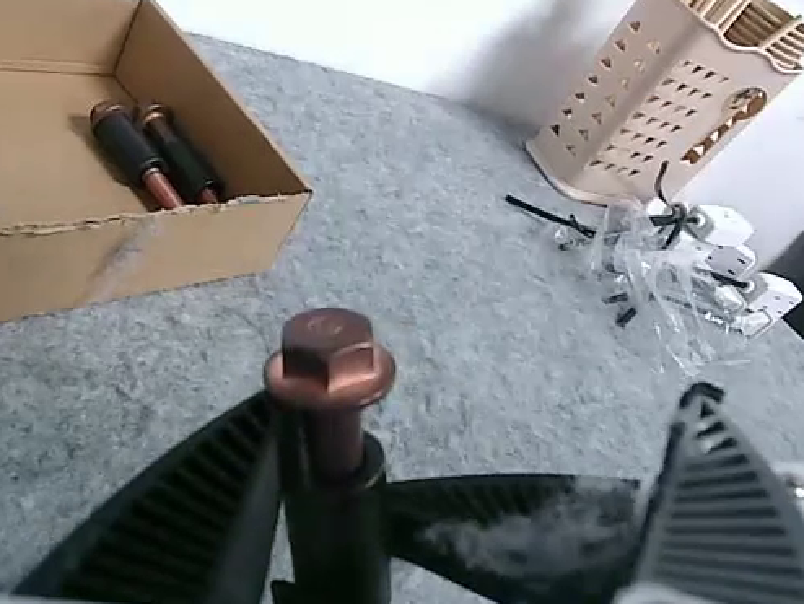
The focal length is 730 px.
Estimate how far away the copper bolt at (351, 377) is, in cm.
10.9
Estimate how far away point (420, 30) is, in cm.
55.9
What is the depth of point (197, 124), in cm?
35.8
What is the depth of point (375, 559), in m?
0.126
